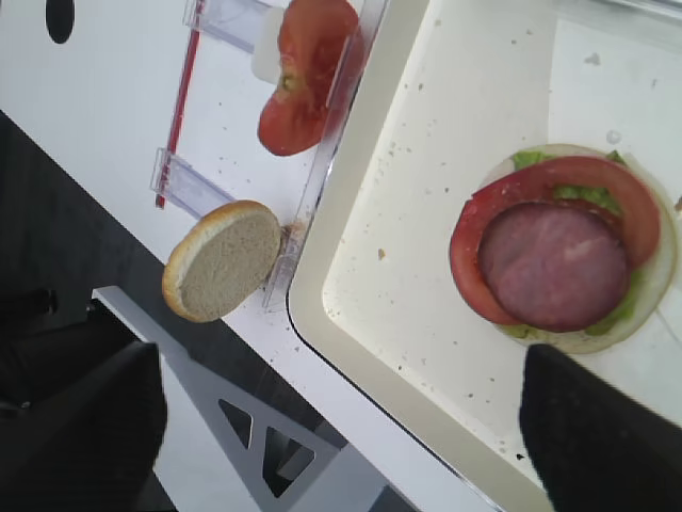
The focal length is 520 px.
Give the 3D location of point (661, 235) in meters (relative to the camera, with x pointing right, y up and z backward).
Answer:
(0.128, 0.002, -0.213)

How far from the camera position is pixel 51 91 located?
547mm

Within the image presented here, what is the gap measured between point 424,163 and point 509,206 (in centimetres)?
7.0

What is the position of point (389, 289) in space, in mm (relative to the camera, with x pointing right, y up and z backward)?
(28, -30, -316)

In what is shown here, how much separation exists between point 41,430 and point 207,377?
40.6 cm

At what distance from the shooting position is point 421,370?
1.013ft

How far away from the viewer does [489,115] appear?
10.43 inches

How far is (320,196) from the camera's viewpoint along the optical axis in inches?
12.17

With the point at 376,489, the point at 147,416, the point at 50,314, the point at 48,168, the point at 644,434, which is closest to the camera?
the point at 644,434

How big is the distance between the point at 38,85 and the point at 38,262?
1892mm

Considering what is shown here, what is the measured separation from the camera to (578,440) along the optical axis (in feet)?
0.31

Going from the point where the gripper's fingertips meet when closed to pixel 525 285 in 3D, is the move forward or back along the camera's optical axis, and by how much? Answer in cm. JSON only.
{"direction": "forward", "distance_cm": 10.6}

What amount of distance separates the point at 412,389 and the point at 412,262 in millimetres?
77

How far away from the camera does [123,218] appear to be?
1.627 feet

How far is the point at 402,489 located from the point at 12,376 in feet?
0.90

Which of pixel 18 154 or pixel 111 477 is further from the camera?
pixel 18 154

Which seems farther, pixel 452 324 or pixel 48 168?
pixel 48 168

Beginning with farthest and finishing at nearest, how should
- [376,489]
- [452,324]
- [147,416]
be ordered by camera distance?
1. [376,489]
2. [452,324]
3. [147,416]

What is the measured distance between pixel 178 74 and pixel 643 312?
0.36m

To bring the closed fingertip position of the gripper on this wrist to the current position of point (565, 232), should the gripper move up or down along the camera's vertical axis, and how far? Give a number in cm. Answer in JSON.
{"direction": "up", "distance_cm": 3.6}

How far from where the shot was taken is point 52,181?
2011mm

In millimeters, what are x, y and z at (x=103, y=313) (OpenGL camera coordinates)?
(-215, -66, -470)

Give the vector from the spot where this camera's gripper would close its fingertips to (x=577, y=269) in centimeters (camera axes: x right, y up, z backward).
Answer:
(9.5, 2.1, -9.4)

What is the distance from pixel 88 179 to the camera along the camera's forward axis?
525 mm

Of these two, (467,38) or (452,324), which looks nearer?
(467,38)

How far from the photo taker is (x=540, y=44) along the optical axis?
247mm

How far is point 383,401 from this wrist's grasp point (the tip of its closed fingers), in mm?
194
